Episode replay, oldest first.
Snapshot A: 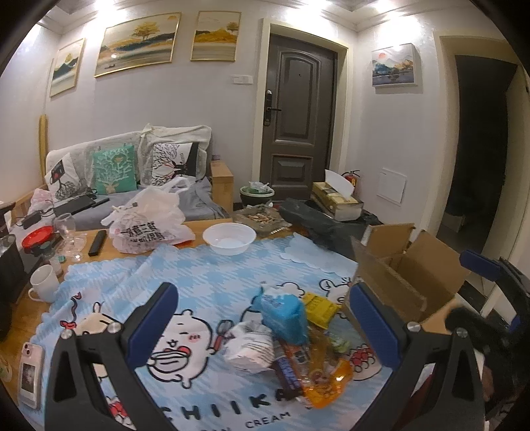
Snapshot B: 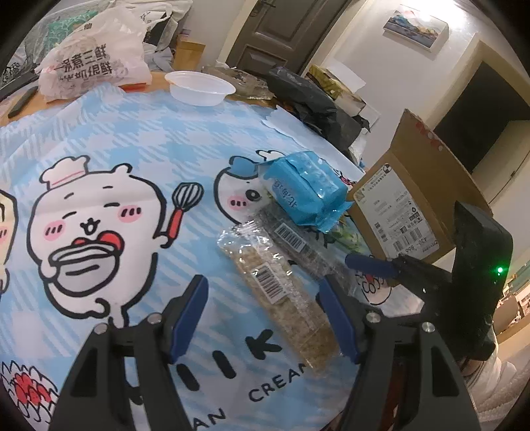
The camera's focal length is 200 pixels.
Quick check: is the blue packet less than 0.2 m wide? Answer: Yes.
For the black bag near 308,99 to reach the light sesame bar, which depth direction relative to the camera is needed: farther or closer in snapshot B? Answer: closer
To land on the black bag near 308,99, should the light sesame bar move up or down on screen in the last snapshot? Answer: up
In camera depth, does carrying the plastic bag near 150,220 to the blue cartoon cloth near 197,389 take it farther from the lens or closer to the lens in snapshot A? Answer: closer
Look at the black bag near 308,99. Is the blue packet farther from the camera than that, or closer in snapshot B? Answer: closer
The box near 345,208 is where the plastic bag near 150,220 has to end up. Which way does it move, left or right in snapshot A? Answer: right
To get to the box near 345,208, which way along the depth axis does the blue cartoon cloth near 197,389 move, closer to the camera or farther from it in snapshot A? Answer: farther
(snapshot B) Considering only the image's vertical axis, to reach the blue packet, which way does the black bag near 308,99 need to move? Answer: down
